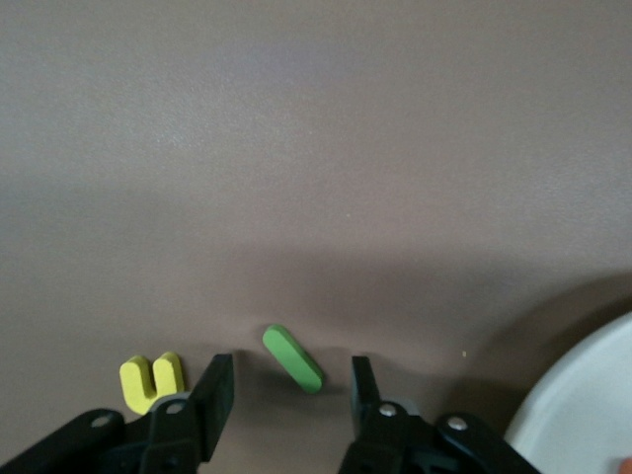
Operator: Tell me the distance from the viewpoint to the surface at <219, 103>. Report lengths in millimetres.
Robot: 159 millimetres, roughly.
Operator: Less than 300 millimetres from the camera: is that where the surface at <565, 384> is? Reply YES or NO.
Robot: YES
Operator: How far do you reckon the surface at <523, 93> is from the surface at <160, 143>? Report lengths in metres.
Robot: Around 0.152 metres, point to point.
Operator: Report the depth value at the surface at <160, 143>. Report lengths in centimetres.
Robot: About 16.1 centimetres.
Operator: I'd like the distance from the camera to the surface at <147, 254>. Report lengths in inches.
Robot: Roughly 6.5 inches.
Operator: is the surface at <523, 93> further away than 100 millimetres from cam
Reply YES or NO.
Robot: YES
